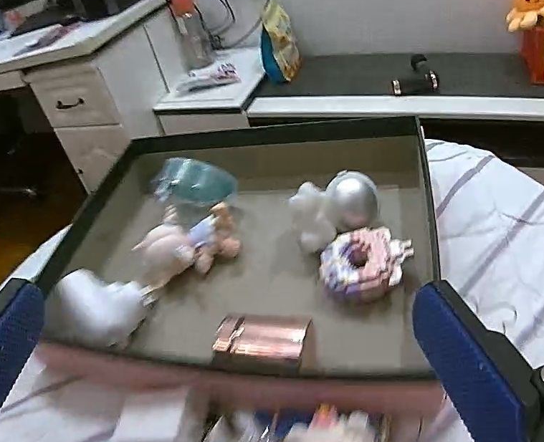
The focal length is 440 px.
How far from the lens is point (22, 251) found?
1.561m

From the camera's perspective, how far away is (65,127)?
122.2 centimetres

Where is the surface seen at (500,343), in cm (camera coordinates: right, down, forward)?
(4.9, 2.7, 8.3)

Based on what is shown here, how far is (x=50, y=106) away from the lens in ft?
3.857

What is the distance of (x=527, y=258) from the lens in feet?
0.933

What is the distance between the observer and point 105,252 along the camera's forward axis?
1.230 feet

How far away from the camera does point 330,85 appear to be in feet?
3.935

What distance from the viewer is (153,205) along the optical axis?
42.8cm

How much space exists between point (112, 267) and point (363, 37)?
1.179 meters

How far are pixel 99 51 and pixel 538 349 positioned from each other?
1.157m

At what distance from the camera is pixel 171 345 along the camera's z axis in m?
0.298

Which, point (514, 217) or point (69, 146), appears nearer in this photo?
point (514, 217)

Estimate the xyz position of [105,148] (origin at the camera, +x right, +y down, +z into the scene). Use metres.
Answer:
(-0.494, -0.209, 1.239)

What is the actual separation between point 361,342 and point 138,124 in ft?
3.634

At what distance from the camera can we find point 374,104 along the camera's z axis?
1.072 metres

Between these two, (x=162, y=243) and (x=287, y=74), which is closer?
(x=162, y=243)

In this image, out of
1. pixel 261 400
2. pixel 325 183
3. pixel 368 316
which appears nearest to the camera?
pixel 261 400

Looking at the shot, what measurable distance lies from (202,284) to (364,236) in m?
0.128

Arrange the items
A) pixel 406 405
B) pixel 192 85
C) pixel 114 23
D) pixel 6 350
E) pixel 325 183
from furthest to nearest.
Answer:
1. pixel 192 85
2. pixel 114 23
3. pixel 325 183
4. pixel 406 405
5. pixel 6 350

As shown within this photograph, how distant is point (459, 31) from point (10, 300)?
137.0 centimetres

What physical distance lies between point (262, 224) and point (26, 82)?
44.42 inches

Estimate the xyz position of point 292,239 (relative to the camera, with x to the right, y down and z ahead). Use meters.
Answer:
(0.016, 0.015, 0.355)

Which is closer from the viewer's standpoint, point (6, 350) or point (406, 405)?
point (6, 350)
